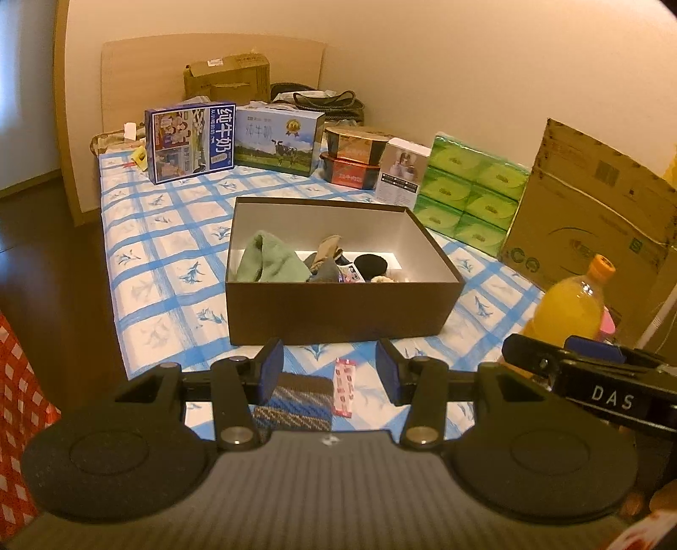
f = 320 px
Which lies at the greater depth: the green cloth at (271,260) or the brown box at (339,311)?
The farther one is the green cloth.
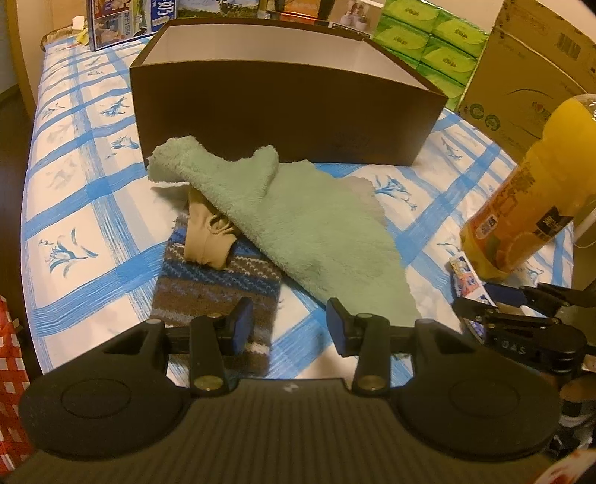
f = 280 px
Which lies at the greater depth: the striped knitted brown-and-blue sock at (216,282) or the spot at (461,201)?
The farther one is the spot at (461,201).
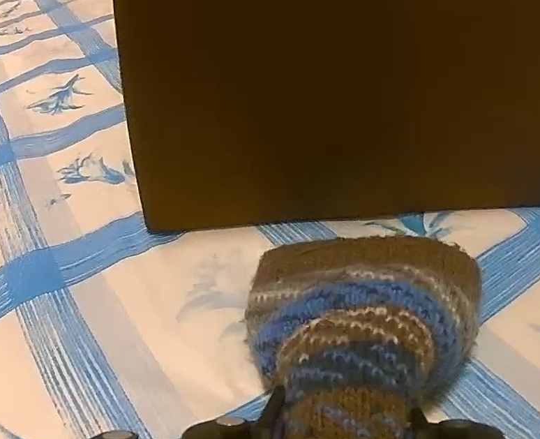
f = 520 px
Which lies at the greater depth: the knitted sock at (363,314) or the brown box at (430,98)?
The farther one is the brown box.
